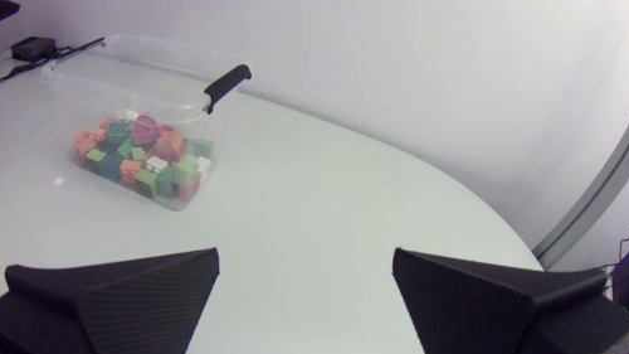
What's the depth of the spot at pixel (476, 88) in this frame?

57.3 cm

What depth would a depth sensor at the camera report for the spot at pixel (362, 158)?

60.5 cm

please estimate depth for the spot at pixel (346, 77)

63.1 cm

